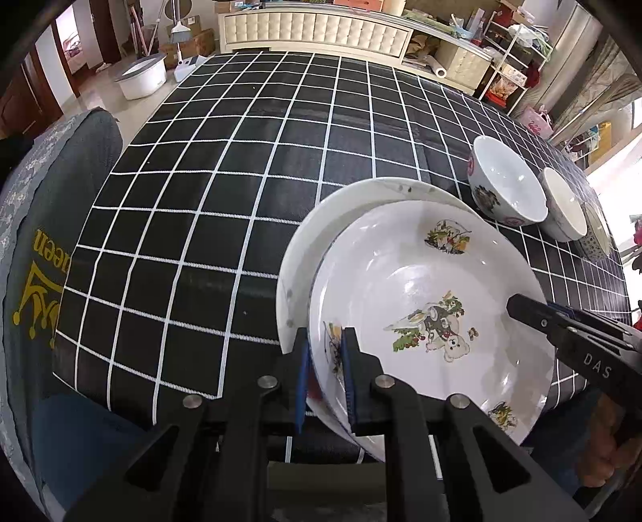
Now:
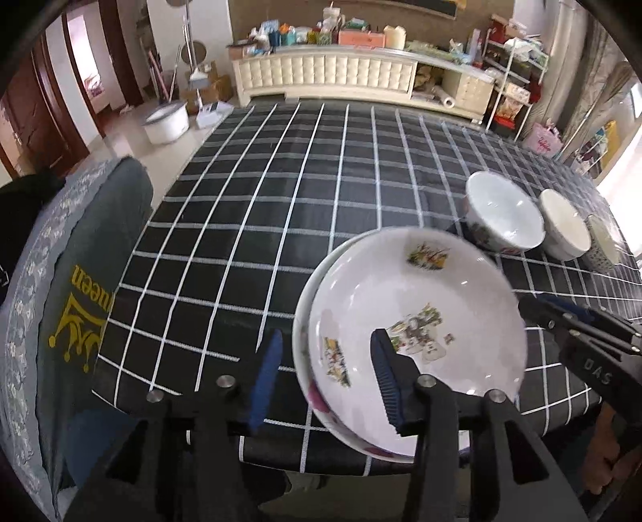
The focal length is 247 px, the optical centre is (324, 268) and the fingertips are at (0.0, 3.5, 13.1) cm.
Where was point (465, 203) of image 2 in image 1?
[468, 165]
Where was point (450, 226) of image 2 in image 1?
[450, 186]
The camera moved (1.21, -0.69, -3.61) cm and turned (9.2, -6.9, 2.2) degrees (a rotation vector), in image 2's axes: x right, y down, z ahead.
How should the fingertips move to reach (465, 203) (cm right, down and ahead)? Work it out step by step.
Match in image 1: (468, 165)
Lens distortion: too large to triangulate
Depth ≈ 23.5 cm
Right of the camera ≈ 15.7 cm
Down from the camera ≈ -7.3 cm
Offset = (right, down, depth) - fingertips = (15.7, -7.3, 23.5) - (0.0, 3.5, 13.1) = (15.7, -10.8, 10.4) cm
Between the fingers? no
